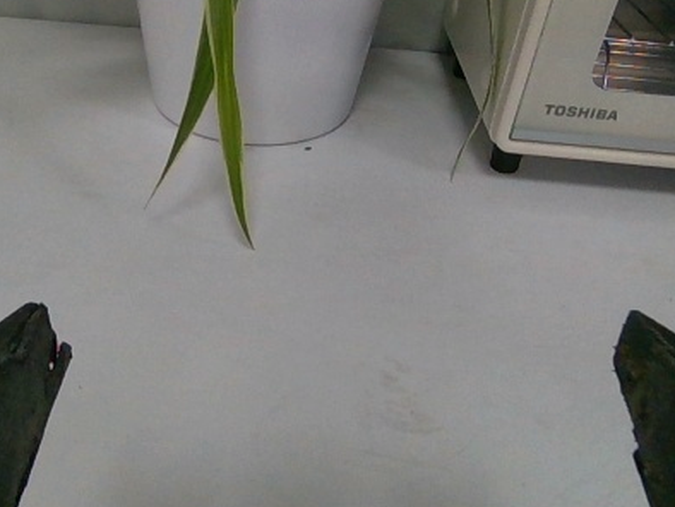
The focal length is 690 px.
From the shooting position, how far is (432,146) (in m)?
0.453

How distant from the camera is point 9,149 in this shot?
0.389 m

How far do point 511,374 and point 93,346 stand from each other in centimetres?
17.4

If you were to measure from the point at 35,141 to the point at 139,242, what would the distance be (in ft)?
0.412

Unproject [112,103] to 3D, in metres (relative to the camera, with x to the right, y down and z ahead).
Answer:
(-0.155, -0.103, 0.451)

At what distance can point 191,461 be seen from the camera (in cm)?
24.1

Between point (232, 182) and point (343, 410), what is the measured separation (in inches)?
4.38

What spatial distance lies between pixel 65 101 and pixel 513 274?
0.309m

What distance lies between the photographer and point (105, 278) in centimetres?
31.0

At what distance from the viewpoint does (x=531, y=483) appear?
0.839ft

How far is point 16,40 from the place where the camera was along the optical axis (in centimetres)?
52.0

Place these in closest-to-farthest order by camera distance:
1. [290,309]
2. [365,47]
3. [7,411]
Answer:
[7,411], [290,309], [365,47]

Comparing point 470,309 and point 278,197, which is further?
point 278,197

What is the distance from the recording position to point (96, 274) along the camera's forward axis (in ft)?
1.018

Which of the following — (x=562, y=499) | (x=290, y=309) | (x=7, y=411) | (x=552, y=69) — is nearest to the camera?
(x=7, y=411)

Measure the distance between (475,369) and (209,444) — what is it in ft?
0.382

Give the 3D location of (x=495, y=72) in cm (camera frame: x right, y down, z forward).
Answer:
(8.9, -10.2, 39.1)

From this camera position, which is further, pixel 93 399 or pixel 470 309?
pixel 470 309

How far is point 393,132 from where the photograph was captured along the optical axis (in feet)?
1.516

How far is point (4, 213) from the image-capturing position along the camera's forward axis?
0.340 m

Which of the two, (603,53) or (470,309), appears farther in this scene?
(603,53)

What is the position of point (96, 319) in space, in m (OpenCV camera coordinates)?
(-0.104, 0.029, 0.288)

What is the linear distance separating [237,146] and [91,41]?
0.311 metres
